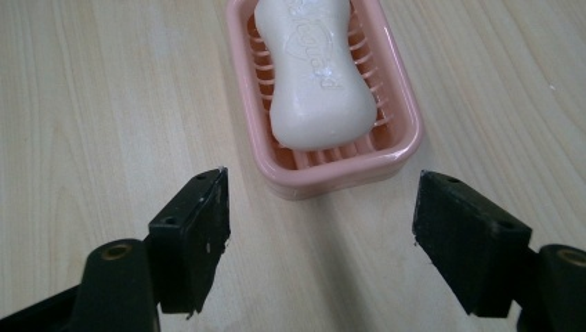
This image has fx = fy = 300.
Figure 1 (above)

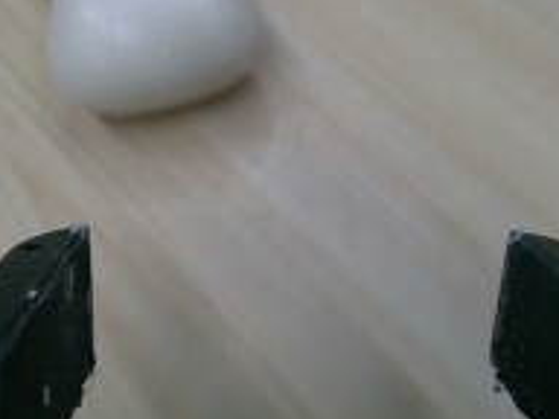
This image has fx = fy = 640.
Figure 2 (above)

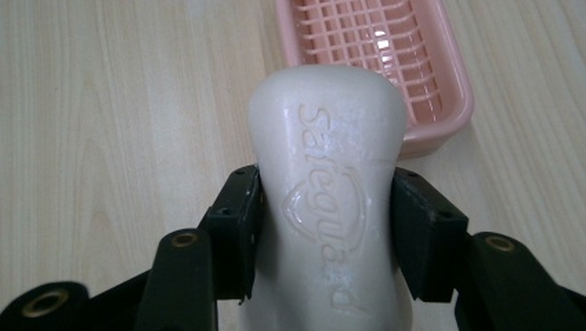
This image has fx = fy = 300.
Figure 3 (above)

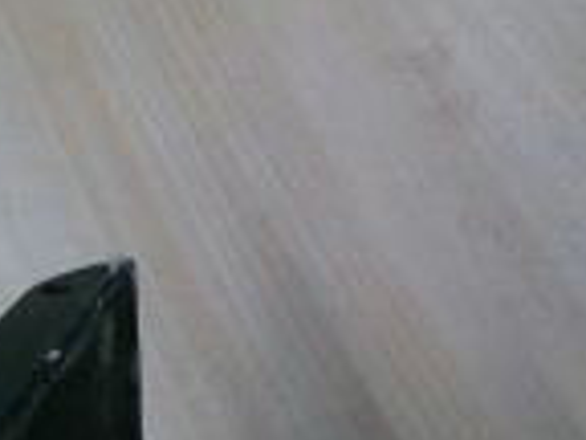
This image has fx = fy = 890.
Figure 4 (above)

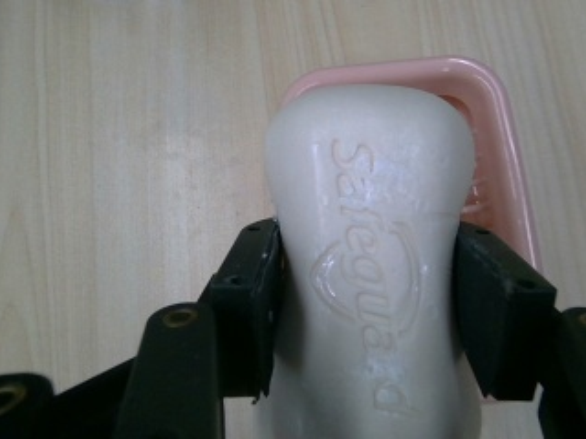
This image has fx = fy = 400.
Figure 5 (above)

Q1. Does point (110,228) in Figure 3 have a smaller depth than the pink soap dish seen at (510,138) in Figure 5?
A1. No.

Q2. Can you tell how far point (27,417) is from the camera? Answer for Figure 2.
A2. Around 6.9cm.

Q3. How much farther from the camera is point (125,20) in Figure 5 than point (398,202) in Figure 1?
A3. 3.6cm.

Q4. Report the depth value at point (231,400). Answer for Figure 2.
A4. Around 12.7cm.

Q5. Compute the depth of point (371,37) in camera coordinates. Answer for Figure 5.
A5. Around 18.5cm.

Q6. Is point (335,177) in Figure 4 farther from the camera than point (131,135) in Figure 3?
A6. No.

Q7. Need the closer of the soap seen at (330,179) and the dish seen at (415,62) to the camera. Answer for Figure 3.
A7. The soap.

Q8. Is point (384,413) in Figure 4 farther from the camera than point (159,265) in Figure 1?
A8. Yes.

